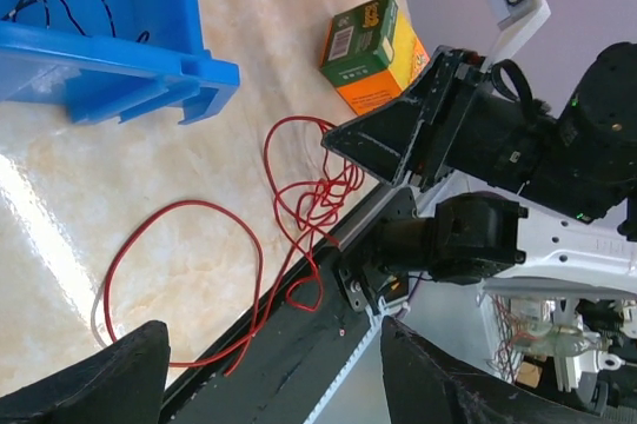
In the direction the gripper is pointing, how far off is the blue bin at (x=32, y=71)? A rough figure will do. 4 inches.
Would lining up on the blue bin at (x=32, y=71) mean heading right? no
